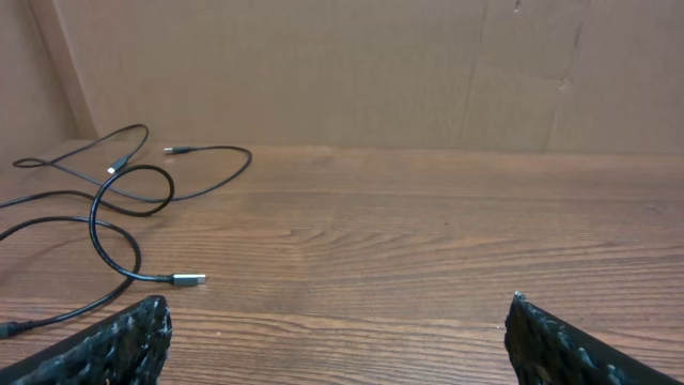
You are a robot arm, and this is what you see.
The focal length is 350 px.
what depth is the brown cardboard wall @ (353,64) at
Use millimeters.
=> 557mm
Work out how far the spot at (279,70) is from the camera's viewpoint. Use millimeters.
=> 568mm
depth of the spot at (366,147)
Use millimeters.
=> 615mm
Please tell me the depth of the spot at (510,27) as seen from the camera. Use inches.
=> 20.4in
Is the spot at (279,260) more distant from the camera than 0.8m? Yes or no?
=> No
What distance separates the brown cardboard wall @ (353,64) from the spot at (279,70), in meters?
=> 0.121m
